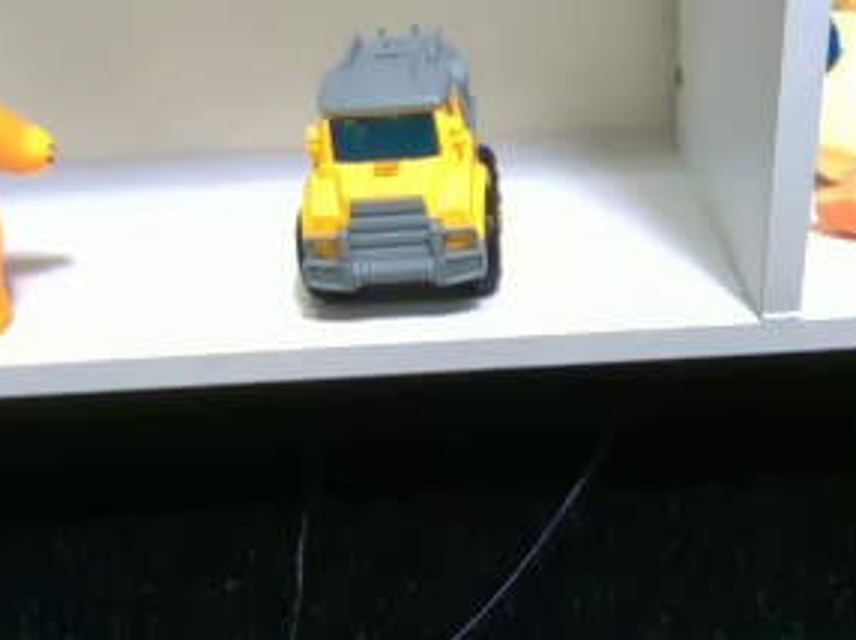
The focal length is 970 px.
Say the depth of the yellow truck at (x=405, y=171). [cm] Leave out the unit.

28.8

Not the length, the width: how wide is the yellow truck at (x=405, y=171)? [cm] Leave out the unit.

5.6

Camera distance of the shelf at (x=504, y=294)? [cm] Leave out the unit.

32.1

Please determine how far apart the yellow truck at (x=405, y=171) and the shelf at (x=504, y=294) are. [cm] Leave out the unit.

5.3

